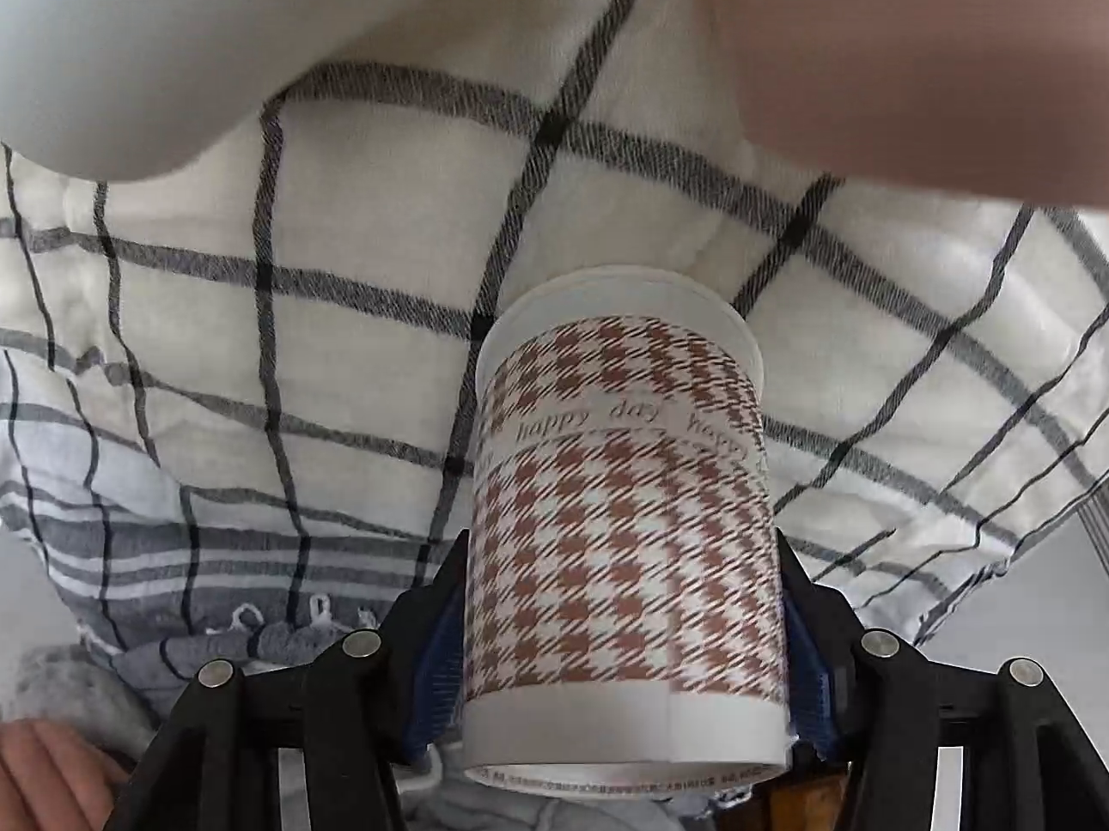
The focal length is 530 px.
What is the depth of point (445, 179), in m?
0.098
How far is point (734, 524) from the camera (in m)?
0.082
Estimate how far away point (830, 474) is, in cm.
16.9
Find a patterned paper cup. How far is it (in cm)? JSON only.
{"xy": [623, 619], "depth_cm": 7.0}
